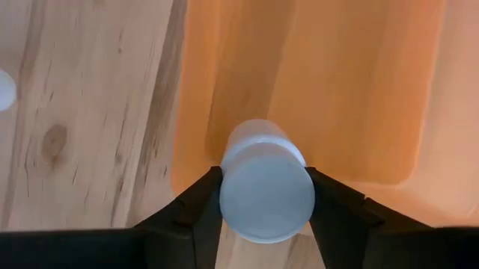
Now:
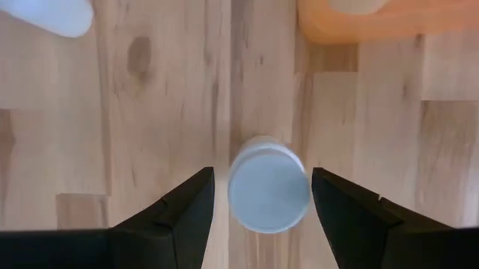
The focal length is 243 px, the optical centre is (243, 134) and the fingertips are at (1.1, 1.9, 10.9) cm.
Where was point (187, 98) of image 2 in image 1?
[93, 185]
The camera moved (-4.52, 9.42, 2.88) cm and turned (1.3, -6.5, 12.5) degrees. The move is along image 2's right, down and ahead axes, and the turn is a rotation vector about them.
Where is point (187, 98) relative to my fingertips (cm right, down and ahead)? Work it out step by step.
Match in image 1: (93, 185)
Lens distortion: small
With the camera's turn undone = (93, 185) rotated by (-1.3, 6.5, -12.5) degrees = (142, 214)
Disparity in y = 214 - 98 = 116 px
Pixels from centre = 214 - 134 = 80 px
Depth = (focal length · move down - pixels from centre · move ahead) / disparity = (243 · 9.42 - 80 · 2.88) / 116 = (2289.06 - 230.4) / 116 = 2058.66 / 116 = 17.7 cm
Right of the camera = (x - centre x) · depth / focal length = (187 - 243) · 17.7 / 243 = -4.1 cm
Down from the camera = (y - centre y) · depth / focal length = (98 - 134) · 17.7 / 243 = -2.6 cm
Offset = (right, down, depth) - fingertips = (-4.1, -2.6, 17.7) - (1.1, 1.9, 10.9) = (-5.2, -4.5, 6.8) cm
If I closed now, would that point be between the fingertips? no
